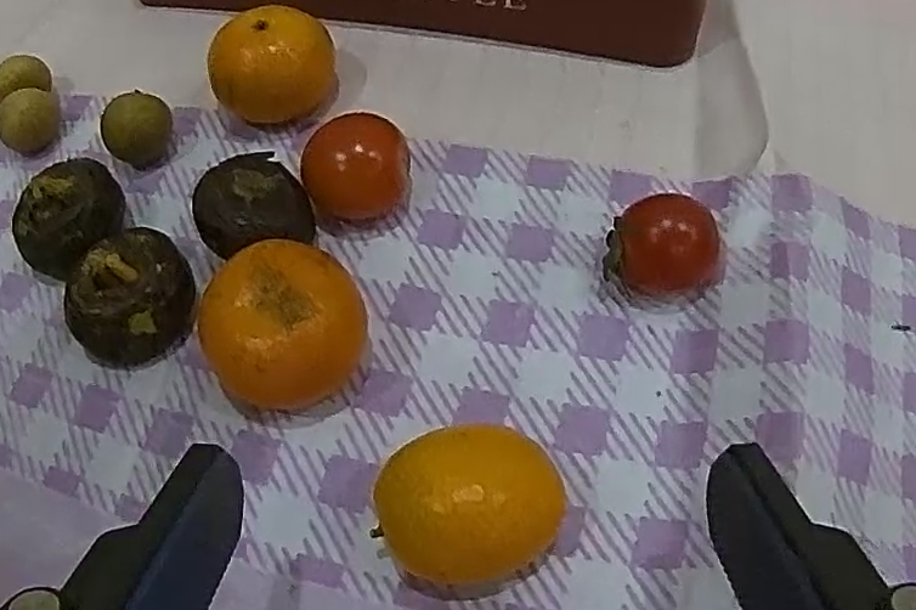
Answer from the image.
I need the dark fruit at (131, 288) at the small orange citrus fruit at (469, 502). Do I move it left or right in the picture?
Answer:
Right.
Is the small orange citrus fruit at (469, 502) wider than what fits between fingers that open to 100 millimeters? Answer yes or no.
Answer:
No.
What vertical direction in the picture is the small orange citrus fruit at (469, 502) from the dark fruit at (131, 288), up or down?
Answer:
Down.
